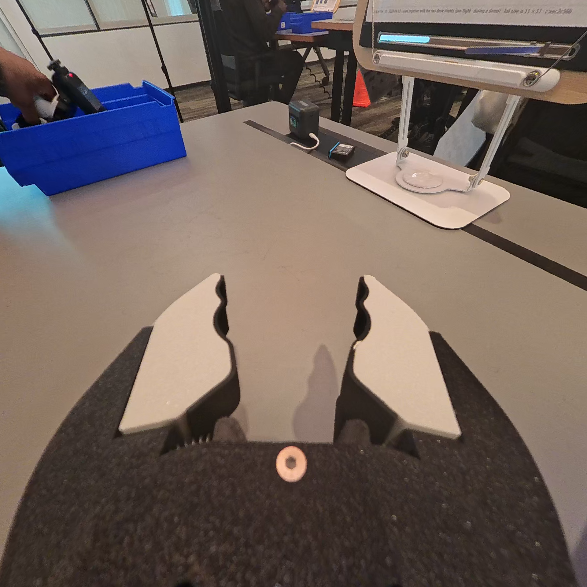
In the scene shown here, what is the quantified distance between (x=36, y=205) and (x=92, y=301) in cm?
30.8

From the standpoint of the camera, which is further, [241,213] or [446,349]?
[241,213]

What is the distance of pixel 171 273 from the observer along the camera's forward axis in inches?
12.09

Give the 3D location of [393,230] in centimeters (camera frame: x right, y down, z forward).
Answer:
(14.1, -8.9, 34.5)

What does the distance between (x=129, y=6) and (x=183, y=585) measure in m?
5.643

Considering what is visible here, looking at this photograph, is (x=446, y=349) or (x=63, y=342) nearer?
(x=446, y=349)

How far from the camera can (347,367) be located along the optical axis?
0.254ft

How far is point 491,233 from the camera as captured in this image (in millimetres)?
332

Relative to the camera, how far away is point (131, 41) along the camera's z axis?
3513 millimetres

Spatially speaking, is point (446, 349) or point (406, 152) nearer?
point (446, 349)

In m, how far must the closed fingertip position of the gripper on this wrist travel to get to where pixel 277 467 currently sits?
0.104

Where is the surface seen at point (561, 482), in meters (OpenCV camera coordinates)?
(0.180, 0.127, 0.165)

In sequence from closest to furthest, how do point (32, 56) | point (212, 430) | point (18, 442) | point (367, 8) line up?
point (212, 430) < point (18, 442) < point (367, 8) < point (32, 56)

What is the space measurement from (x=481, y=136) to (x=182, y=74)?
4844 mm

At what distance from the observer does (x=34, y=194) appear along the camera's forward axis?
0.453m

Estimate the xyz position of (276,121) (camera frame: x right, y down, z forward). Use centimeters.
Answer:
(-4.4, -45.6, 65.5)

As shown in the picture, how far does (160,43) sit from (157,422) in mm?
5588

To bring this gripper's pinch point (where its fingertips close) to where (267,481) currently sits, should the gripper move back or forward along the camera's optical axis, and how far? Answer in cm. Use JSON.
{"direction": "back", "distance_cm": 9.7}

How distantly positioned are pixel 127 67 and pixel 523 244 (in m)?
5.414

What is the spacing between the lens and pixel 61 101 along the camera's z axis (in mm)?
441

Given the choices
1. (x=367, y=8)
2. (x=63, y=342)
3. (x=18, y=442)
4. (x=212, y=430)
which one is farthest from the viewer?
(x=367, y=8)

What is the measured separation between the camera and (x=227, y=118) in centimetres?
68.8

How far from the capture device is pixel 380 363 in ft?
0.248

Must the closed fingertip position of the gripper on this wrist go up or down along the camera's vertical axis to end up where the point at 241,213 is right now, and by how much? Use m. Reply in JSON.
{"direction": "up", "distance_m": 0.115}

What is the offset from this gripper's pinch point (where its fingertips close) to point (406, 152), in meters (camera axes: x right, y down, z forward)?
(0.204, -0.246, 0.302)

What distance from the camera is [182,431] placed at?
0.200ft

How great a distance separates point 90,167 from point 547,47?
0.643m
